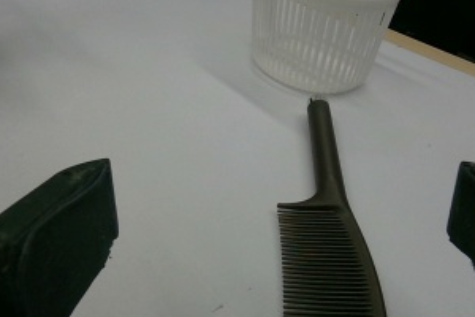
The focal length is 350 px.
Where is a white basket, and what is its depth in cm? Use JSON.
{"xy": [323, 3], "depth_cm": 26.9}
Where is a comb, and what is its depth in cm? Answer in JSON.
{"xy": [333, 298], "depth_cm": 17.2}
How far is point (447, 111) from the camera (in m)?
0.327
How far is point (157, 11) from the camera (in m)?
0.458
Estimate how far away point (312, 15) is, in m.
0.278
